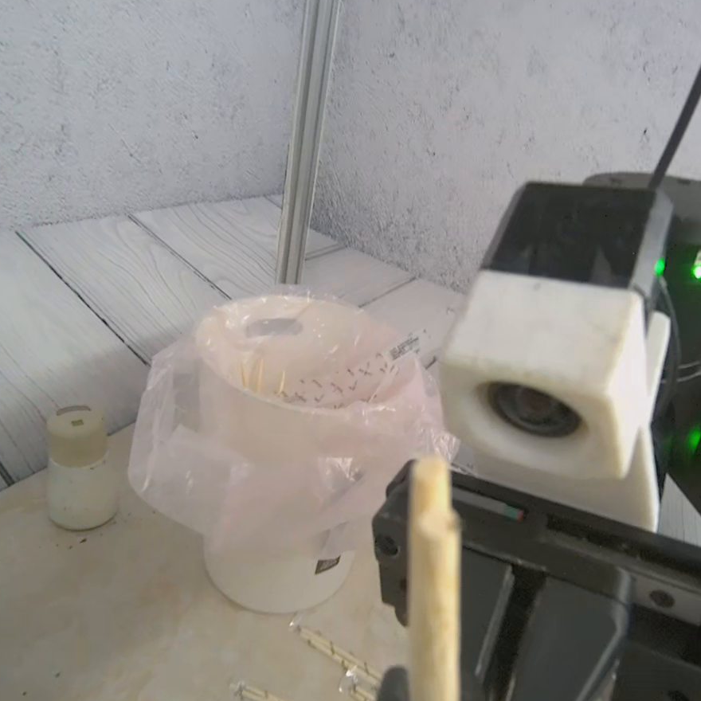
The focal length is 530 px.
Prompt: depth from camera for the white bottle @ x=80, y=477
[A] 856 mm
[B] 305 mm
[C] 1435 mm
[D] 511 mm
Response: D

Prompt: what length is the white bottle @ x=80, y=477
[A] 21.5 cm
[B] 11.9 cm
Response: B

